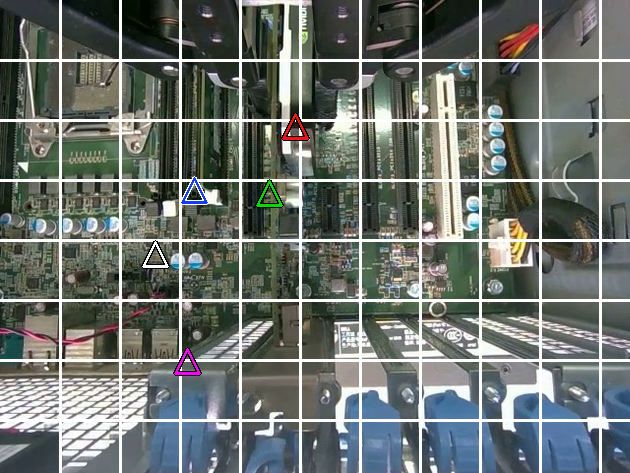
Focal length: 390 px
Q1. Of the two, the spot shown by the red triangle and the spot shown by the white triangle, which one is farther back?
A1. The spot shown by the white triangle, I'd say.

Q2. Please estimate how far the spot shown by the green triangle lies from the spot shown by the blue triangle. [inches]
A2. Best guess: 1.6 inches.

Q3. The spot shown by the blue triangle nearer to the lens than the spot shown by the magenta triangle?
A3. Nope

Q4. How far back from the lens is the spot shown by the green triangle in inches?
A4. It's about 8.3 inches away.

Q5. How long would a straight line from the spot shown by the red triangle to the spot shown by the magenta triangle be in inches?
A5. About 3.2 inches.

